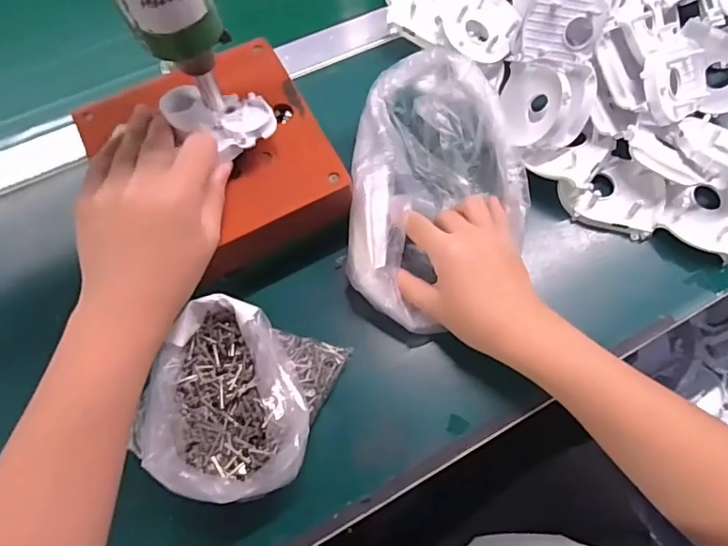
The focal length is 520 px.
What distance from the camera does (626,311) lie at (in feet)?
1.265

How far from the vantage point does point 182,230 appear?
0.308 m

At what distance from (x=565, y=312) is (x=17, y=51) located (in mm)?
1650

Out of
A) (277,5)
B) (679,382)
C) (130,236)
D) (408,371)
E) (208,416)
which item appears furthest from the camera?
(277,5)

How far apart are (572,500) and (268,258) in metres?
0.351

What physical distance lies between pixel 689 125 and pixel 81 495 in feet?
1.615

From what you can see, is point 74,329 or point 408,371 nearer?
point 74,329

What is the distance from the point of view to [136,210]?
0.294m

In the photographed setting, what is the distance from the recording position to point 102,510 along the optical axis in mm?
296

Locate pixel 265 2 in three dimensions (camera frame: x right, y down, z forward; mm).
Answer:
(-197, -547, 1044)

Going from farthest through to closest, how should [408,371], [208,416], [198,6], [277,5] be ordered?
[277,5] → [408,371] → [208,416] → [198,6]

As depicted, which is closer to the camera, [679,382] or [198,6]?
[198,6]

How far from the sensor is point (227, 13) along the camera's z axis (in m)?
1.046

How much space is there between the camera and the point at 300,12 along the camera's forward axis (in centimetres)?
105.8

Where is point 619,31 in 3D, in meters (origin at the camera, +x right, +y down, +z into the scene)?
(0.206, -0.194, 0.389)

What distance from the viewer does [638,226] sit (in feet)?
1.306

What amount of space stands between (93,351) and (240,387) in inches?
3.55

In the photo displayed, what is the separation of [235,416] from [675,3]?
1.633ft

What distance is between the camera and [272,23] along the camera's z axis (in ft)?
3.518

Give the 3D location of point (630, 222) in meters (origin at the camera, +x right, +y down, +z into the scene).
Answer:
(0.216, -0.041, 0.401)

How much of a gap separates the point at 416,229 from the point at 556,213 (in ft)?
0.439

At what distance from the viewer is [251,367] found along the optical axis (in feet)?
1.168

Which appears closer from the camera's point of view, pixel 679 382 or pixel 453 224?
pixel 453 224
